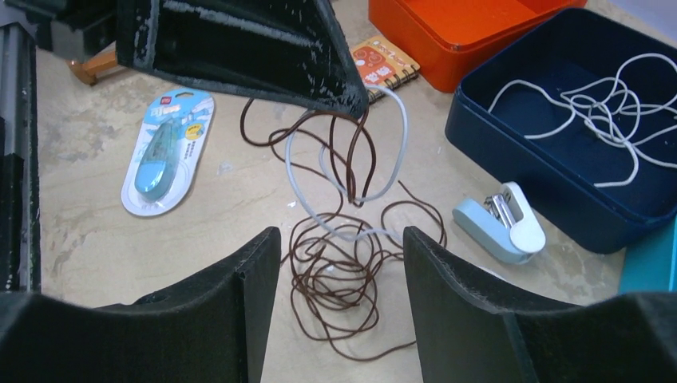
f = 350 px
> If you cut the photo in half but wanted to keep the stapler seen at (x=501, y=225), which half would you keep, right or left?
right
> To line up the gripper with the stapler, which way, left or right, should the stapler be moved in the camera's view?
left
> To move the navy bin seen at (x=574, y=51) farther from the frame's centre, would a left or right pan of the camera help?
left
